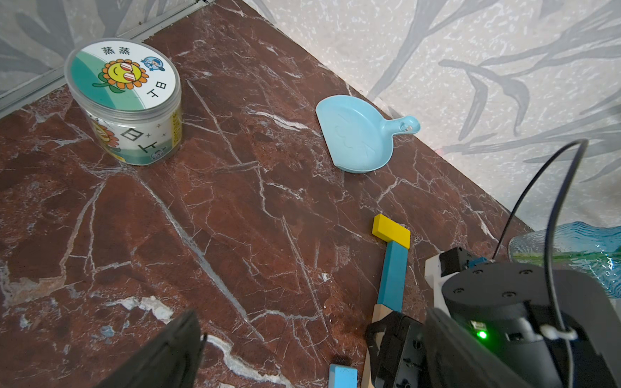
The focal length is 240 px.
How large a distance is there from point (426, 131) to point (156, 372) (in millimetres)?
573

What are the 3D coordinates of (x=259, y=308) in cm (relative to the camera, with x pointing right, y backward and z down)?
(-5.6, -26.4, 11.7)

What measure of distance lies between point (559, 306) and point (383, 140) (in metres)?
0.36

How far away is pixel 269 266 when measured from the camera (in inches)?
11.23

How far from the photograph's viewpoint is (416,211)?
43.1cm

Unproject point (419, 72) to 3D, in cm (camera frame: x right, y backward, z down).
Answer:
(20.8, -44.8, -21.8)

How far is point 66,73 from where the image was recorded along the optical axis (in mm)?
188

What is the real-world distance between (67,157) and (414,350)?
37.7 centimetres

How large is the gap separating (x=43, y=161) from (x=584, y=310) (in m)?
0.41

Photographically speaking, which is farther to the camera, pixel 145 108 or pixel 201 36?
pixel 201 36

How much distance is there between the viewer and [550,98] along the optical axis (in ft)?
1.34

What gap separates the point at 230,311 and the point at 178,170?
0.531ft

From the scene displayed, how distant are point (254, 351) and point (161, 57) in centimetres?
29.0

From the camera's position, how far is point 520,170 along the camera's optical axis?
1.704 feet

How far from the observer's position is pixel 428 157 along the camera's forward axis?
512 millimetres

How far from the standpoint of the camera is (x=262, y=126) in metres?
0.36

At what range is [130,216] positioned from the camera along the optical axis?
0.24 meters

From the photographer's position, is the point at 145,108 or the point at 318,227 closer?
the point at 145,108

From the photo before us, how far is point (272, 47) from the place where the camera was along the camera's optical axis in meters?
0.44

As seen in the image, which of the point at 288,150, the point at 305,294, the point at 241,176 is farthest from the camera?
the point at 288,150

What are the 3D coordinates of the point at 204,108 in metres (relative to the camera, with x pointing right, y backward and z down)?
(-0.148, -0.328, -0.112)

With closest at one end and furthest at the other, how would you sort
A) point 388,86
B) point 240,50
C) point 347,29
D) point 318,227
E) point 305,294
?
point 305,294 → point 318,227 → point 240,50 → point 347,29 → point 388,86

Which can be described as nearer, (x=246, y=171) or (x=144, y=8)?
(x=246, y=171)
